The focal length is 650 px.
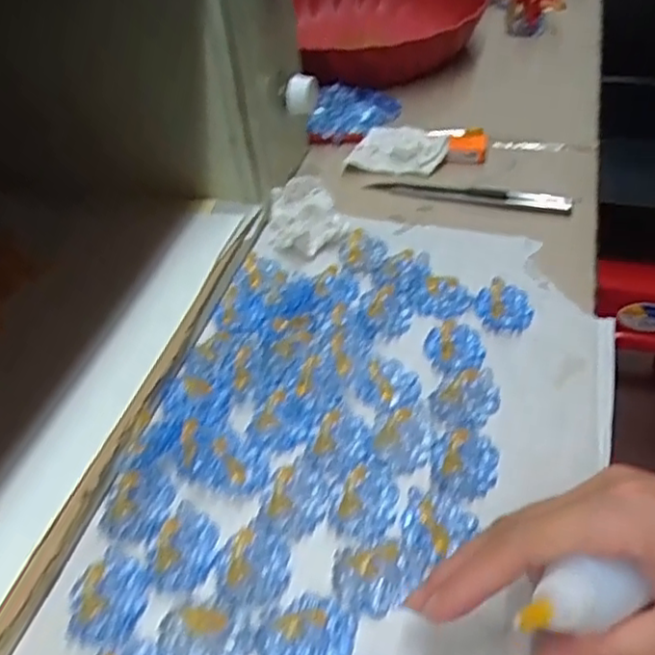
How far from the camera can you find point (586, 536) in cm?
20.8

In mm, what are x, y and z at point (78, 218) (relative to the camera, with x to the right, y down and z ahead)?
(-180, -79, 472)

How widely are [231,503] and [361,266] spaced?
6.89 inches

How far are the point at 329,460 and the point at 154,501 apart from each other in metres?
0.083

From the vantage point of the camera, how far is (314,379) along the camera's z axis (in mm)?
338

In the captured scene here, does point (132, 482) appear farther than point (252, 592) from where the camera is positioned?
Yes

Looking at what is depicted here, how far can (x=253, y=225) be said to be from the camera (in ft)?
1.428

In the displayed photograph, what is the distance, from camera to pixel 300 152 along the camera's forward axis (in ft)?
1.708

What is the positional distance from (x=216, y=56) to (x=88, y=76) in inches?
3.88

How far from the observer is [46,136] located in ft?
1.456

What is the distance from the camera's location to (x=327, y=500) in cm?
29.8

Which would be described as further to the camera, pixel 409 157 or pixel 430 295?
pixel 409 157

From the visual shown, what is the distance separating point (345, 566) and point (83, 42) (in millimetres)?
343

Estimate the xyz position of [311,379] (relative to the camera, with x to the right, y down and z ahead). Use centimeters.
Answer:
(-0.8, 2.7, 33.7)

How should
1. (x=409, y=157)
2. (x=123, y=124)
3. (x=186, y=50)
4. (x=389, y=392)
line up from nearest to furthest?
(x=389, y=392) → (x=186, y=50) → (x=123, y=124) → (x=409, y=157)

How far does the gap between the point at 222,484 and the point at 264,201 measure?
211 millimetres

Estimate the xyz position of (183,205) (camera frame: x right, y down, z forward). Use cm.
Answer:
(-10.0, -8.5, 45.3)

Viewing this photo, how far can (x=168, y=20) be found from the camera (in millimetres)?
371

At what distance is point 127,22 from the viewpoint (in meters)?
0.383

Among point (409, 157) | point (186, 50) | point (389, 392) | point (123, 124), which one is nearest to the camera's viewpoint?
point (389, 392)

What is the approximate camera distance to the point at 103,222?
47.2cm

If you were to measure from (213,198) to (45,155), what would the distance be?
122 millimetres

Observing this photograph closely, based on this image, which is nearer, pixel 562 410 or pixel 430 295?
pixel 562 410
